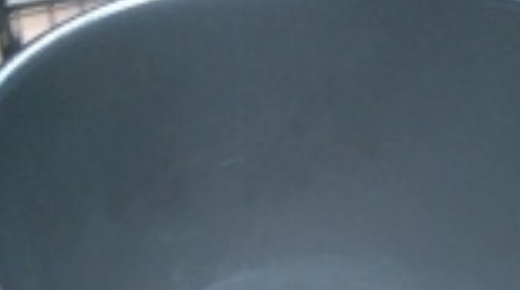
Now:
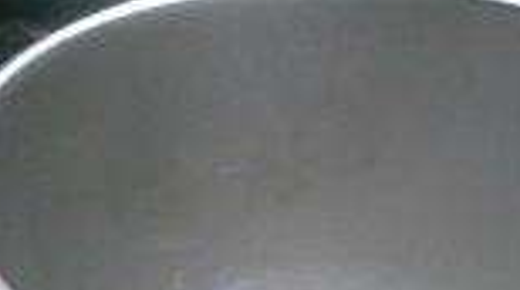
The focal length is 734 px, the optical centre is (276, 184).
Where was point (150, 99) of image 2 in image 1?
moved
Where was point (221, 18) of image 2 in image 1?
moved
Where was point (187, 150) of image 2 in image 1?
moved
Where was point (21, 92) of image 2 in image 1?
on the gripper
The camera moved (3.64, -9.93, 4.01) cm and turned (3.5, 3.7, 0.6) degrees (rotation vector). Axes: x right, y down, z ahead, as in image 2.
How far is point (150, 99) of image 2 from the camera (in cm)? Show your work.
In image 1: it moved, so can't triangulate
Depth ≈ 9.1 cm
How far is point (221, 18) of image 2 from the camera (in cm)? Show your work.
In image 1: it moved, so can't triangulate
Depth ≈ 9.2 cm
